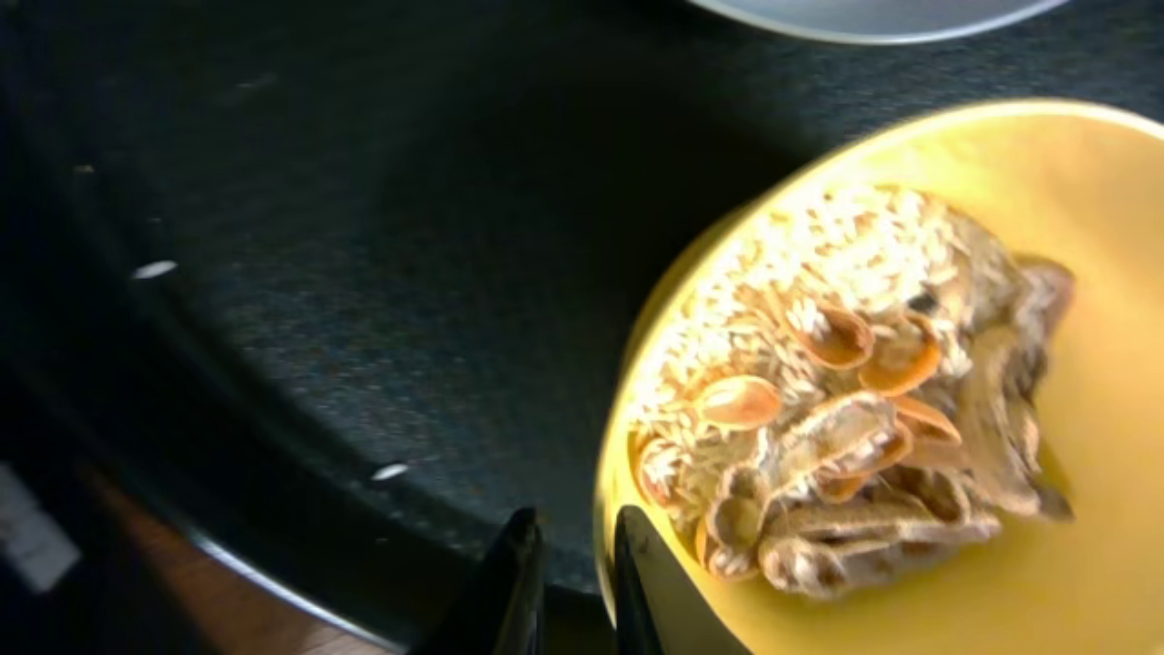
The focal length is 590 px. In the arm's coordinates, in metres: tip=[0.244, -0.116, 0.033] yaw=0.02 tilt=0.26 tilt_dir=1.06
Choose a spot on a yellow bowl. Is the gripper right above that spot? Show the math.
Yellow bowl: pixel (1041, 570)
Spot straight below the gripper: (554, 435)
Gap right in the picture ≈ 0.099 m
Gap up in the picture ≈ -0.021 m
Picture right, in the arm's axes = (cos(yaw), sin(yaw)) = (cos(0.02), sin(0.02)) = (1.000, 0.020)
Picture up, in the arm's axes = (-sin(yaw), cos(yaw)) = (-0.020, 1.000)
Move = gap right * picture right + gap up * picture up = 0.099 * (1.000, 0.020) + (-0.021) * (-0.020, 1.000) = (0.099, -0.019) m
Goal = tip + move = (0.244, -0.116) + (0.099, -0.019) = (0.343, -0.135) m
Length of the move = sqrt(0.099^2 + (-0.019)^2) = 0.101 m
Lined up (within 0.02 m)? 0.101 >= 0.02, so no
